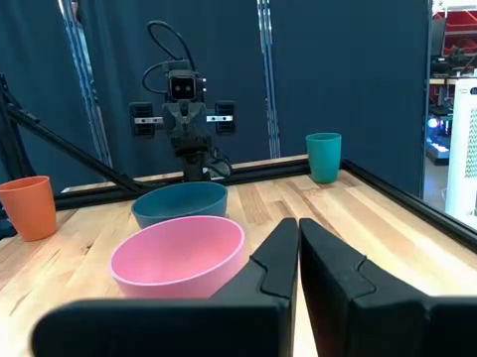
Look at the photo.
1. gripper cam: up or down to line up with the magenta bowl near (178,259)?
Down
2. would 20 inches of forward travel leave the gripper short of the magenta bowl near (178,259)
No
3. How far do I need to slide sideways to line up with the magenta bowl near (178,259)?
Left: 4.9 inches
